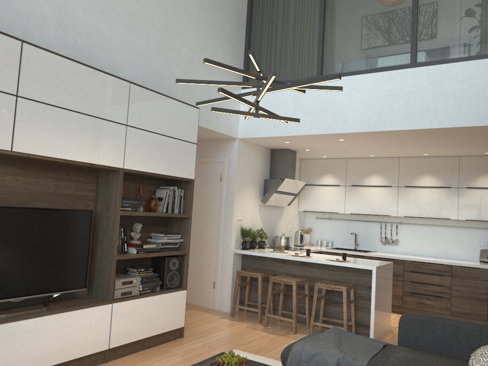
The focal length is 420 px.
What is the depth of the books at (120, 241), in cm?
392.5
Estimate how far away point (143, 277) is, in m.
4.203
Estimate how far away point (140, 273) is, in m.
4.216
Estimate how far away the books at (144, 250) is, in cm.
416.2
